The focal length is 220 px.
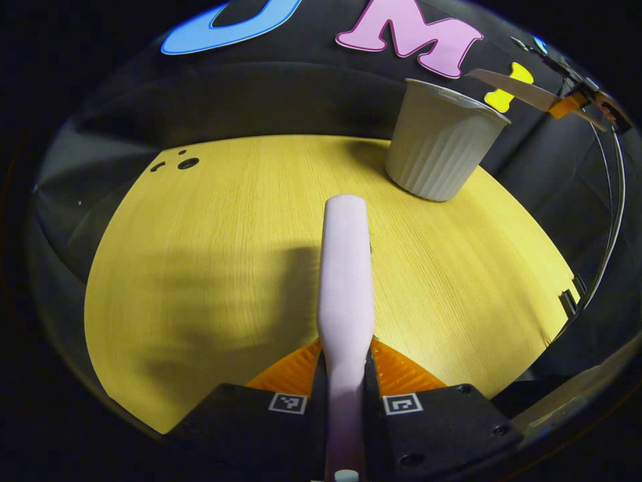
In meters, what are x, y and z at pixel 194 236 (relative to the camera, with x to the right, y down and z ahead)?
(-0.194, -0.009, 0.288)

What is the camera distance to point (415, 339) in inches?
8.29

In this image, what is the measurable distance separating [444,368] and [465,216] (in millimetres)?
348

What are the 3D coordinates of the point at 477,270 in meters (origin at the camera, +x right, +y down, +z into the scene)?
(0.258, 0.056, 0.283)

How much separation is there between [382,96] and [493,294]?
55.6 centimetres

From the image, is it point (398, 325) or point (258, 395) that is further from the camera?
point (398, 325)

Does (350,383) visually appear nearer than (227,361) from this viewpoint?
Yes

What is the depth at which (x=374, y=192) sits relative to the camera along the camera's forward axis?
15.51 inches

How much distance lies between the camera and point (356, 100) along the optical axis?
0.42 meters

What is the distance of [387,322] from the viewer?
22.7 centimetres

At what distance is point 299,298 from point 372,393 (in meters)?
0.17

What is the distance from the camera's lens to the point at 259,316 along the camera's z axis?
222 millimetres

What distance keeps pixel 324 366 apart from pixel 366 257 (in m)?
0.08

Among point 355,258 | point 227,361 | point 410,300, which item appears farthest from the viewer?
point 410,300

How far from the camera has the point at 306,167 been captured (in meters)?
0.43

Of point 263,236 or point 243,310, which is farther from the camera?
point 263,236

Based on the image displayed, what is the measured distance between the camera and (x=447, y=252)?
30.6 centimetres

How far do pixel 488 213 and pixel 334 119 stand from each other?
1.557 ft

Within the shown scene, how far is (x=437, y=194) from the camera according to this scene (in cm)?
37.9

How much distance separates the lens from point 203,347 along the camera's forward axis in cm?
18.7

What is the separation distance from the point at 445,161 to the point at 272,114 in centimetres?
40.1

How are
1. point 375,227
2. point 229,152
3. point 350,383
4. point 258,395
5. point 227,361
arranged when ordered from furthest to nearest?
point 229,152 → point 375,227 → point 227,361 → point 350,383 → point 258,395

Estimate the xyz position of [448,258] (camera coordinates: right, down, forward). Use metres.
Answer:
(0.202, 0.032, 0.297)
